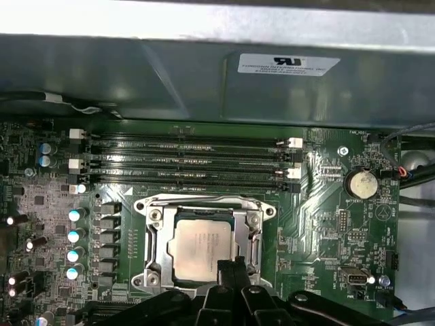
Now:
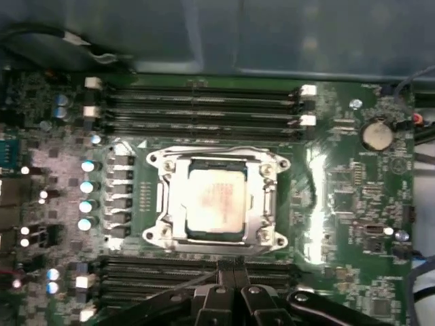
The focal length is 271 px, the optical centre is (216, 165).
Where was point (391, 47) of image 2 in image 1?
[377, 111]
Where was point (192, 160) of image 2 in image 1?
[178, 209]
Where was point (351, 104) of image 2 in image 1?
[338, 151]
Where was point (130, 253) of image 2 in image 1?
[119, 299]
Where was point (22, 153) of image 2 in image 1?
[6, 200]
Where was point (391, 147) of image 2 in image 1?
[377, 194]
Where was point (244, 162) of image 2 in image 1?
[230, 211]
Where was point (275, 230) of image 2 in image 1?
[261, 277]
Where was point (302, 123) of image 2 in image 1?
[288, 175]
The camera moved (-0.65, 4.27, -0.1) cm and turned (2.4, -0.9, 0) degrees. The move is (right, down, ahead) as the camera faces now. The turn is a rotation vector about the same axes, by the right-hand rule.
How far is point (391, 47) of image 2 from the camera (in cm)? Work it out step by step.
Same point in image 1: (377, 111)
Lens distortion: small
With the camera's turn undone = (377, 111) rotated by (-2.4, 0.9, 0) degrees = (382, 122)
Parallax in y = 122 - 47 = 75 px
Pixels from centre = 122 - 165 = -43 px
Depth = (focal length × move down - pixels from centre × move ahead) / parallax = (271 × 4.27 - (-43) × (-0.1)) / 75 = (1157.17 - 4.3) / 75 = 1152.87 / 75 = 15.4 cm
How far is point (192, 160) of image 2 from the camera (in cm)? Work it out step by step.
Same point in image 1: (178, 209)
Lens distortion: small
With the camera's turn undone = (178, 209) rotated by (-2.4, 0.9, 0) degrees = (182, 221)
Parallax in y = 221 - 160 = 61 px
Pixels from centre = 221 - 165 = 56 px
Depth = (focal length × move down - pixels from centre × move ahead) / parallax = (271 × 4.27 - 56 × (-0.1)) / 61 = (1157.17 - (-5.6)) / 61 = 1162.77 / 61 = 19.1 cm
